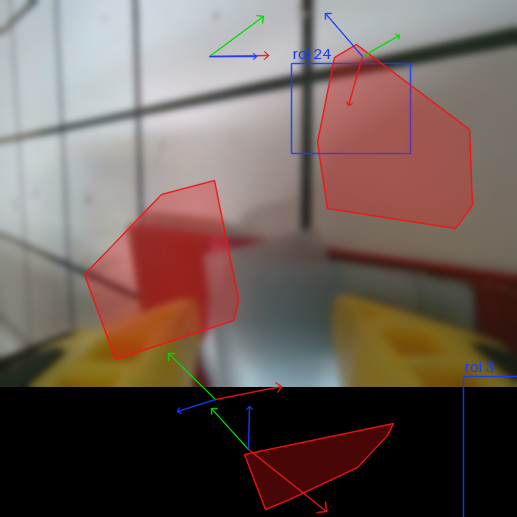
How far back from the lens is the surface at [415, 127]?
8 cm
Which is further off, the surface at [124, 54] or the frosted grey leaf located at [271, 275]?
The surface at [124, 54]
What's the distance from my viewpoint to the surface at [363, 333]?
7 cm
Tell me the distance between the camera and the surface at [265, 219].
12 cm
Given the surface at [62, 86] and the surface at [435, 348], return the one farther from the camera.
The surface at [62, 86]
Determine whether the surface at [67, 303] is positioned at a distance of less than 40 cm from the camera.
Yes
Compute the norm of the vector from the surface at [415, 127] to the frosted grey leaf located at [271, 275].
6 cm
